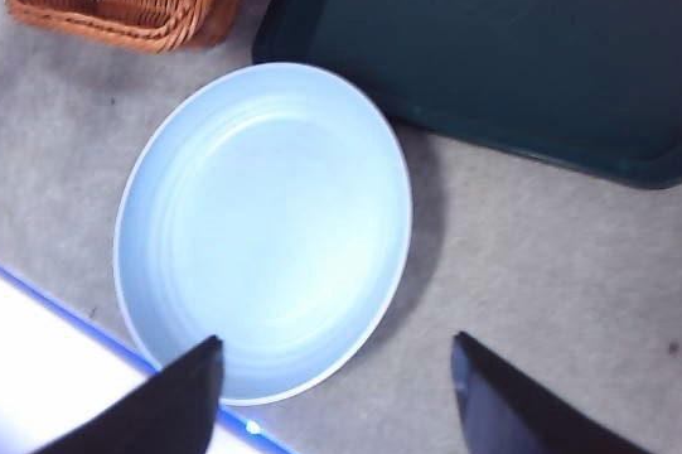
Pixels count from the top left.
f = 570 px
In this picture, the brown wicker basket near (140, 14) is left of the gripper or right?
I'd say left.
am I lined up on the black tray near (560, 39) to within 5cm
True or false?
False.
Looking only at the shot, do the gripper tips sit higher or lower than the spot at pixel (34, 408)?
In the shot, the gripper tips appear higher than the spot at pixel (34, 408).
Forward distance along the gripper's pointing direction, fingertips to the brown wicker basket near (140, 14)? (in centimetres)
Close to 33.9cm.
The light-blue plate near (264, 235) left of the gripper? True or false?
True.
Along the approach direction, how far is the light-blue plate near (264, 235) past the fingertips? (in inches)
8.5in.
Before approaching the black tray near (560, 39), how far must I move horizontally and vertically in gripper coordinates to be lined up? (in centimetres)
You'd move 11.4cm right and 5.0cm up.
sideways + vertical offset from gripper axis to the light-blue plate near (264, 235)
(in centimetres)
Move 4.5cm left and 6.5cm down.
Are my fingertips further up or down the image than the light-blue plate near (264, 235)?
The fingertips are further down in the image.
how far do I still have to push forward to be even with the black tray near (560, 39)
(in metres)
Approx. 0.201m.
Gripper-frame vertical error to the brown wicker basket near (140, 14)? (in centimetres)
The gripper should go 5.8cm up.
